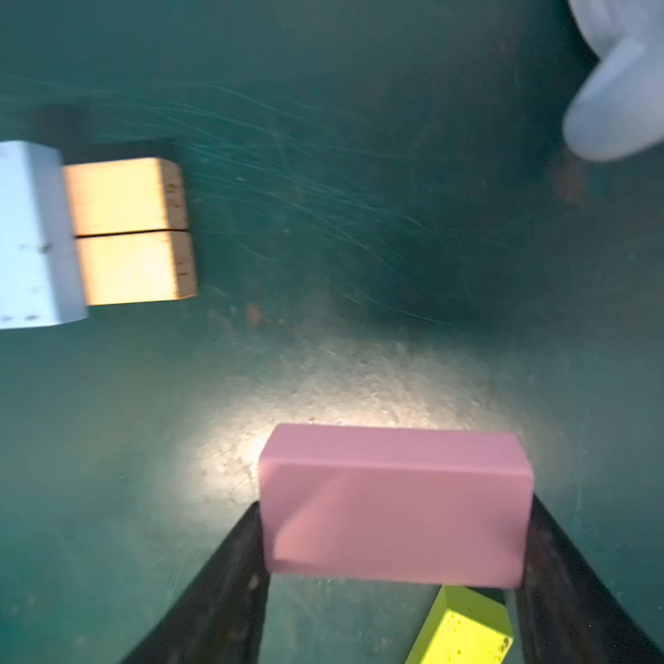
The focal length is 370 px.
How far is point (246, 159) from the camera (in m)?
0.15
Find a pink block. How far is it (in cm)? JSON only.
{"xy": [380, 503], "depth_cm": 8.2}
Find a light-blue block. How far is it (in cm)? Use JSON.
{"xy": [7, 178], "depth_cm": 12.8}
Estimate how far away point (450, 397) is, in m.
0.16
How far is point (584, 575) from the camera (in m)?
0.07
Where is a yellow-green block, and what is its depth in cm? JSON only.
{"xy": [465, 634], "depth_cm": 15.6}
